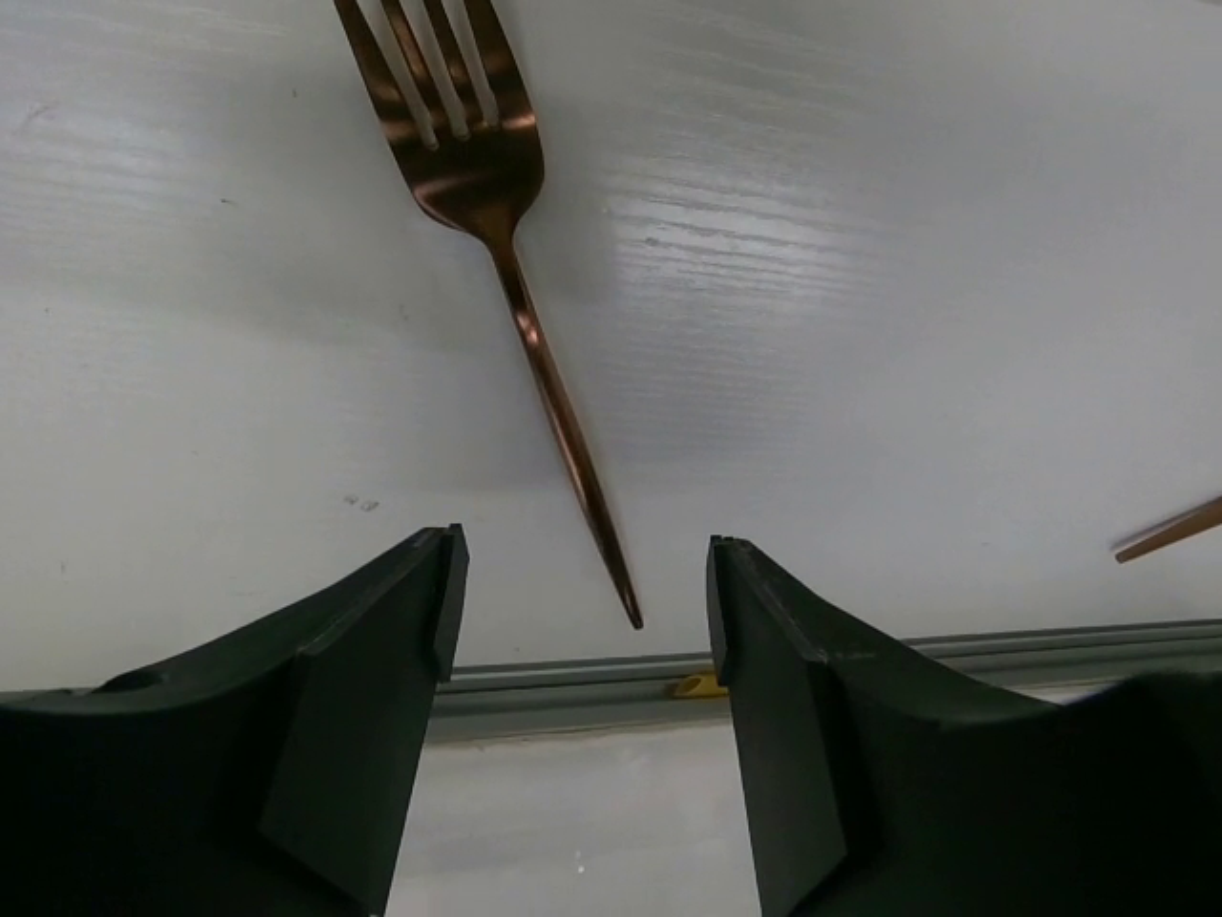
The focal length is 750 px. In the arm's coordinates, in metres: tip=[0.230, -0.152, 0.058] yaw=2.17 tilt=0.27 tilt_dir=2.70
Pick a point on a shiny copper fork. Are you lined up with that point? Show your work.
Shiny copper fork: at (472, 170)
Spot straight below the gripper: (544, 409)
Offset right in the image ≈ -0.011 m
Offset up in the image ≈ 0.061 m
Image right, in the arm's axes = (cos(yaw), sin(yaw)) = (cos(2.17), sin(2.17)) = (-0.564, 0.826)
Image up, in the arm's axes = (-sin(yaw), cos(yaw)) = (-0.826, -0.564)
Move = offset right * image right + offset up * image up = -0.011 * (-0.564, 0.826) + 0.061 * (-0.826, -0.564) = (-0.044, -0.043) m
New position = tip + move = (0.230, -0.152) + (-0.044, -0.043) = (0.186, -0.195) m
Distance to move = sqrt((-0.044)^2 + (-0.043)^2) = 0.062 m
Lined up (within 0.02 m)? 0.062 >= 0.02, so no
